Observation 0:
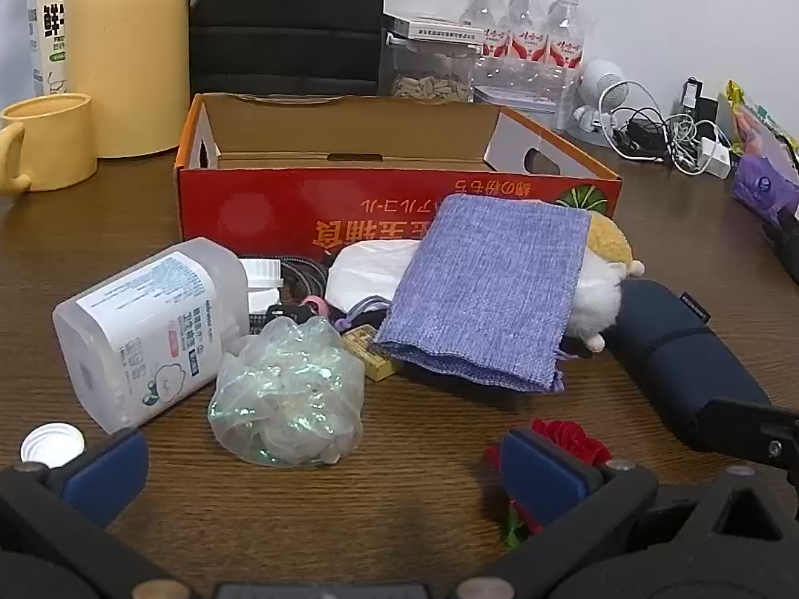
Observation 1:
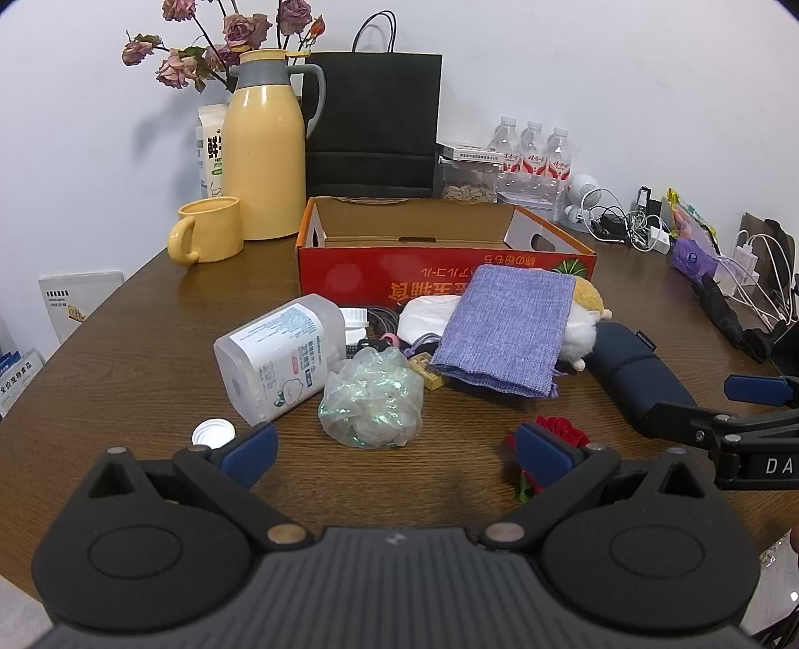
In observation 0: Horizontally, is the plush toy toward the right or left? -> right
